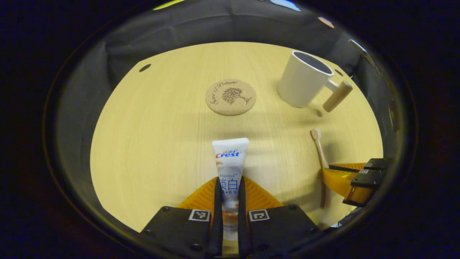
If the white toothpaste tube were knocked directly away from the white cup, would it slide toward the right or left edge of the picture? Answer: left
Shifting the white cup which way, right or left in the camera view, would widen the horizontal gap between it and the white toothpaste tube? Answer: right
